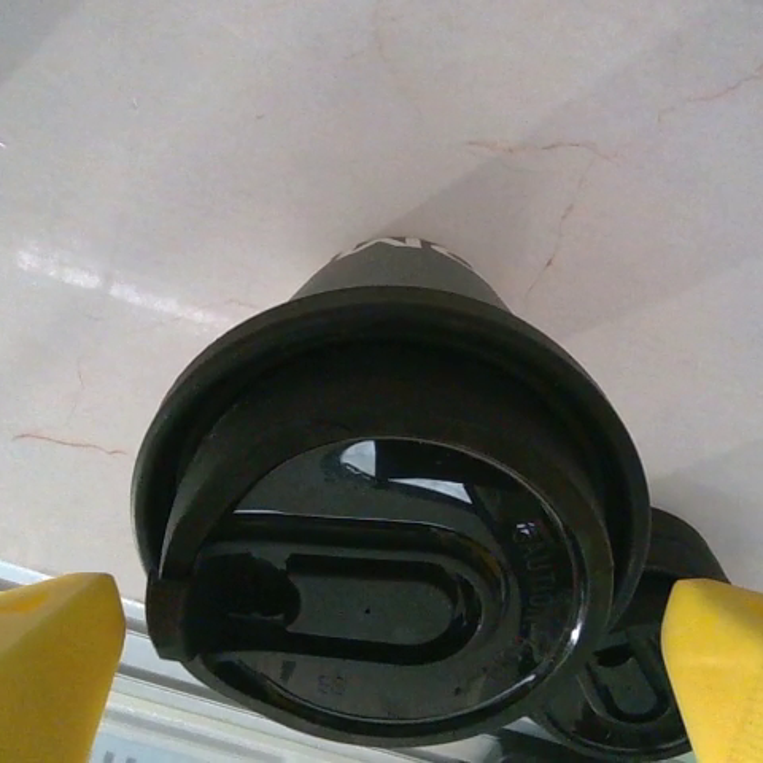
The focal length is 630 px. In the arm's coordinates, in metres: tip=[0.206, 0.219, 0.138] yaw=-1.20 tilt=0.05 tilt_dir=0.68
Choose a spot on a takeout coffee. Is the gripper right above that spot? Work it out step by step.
Takeout coffee: pixel (379, 525)
Spot straight below the gripper: (393, 604)
Offset right in the image ≈ -0.003 m
Offset up in the image ≈ 0.014 m
Image right, in the arm's axes = (cos(yaw), sin(yaw)) = (cos(-1.20), sin(-1.20)) = (0.362, -0.932)
Image up, in the arm's axes = (-sin(yaw), cos(yaw)) = (0.932, 0.362)
Move = offset right * image right + offset up * image up = -0.003 * (0.362, -0.932) + 0.014 * (0.932, 0.362) = (0.012, 0.008) m
New position = tip + move = (0.206, 0.219) + (0.012, 0.008) = (0.218, 0.227) m
Distance to move = sqrt(0.012^2 + 0.008^2) = 0.014 m
Lined up (within 0.02 m)? 0.014 < 0.02, so yes
